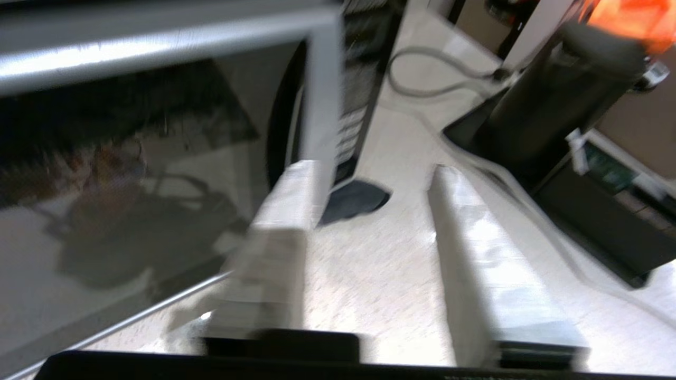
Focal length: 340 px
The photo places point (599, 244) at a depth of 466 millimeters.
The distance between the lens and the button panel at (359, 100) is 310 millimeters.
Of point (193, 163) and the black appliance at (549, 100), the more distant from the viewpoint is the black appliance at (549, 100).
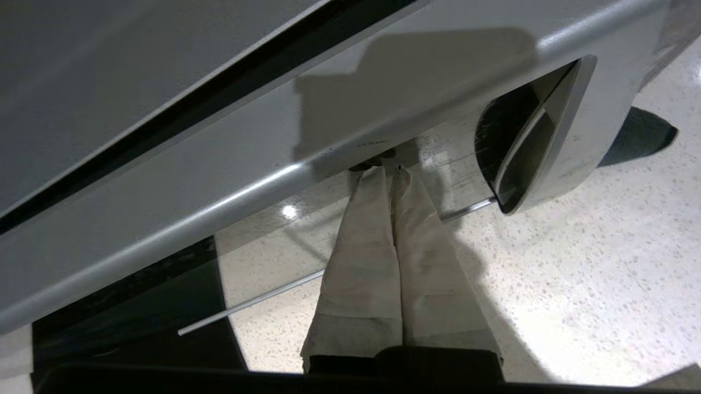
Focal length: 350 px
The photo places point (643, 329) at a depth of 284 millimeters.
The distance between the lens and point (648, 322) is 284 millimeters.
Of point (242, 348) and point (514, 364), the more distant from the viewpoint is point (242, 348).
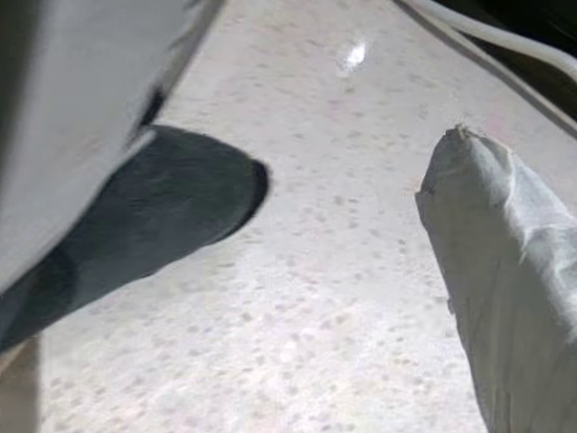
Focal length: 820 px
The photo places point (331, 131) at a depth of 370 millimeters.
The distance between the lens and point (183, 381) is 282 millimeters.
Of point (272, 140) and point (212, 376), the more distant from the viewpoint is point (272, 140).
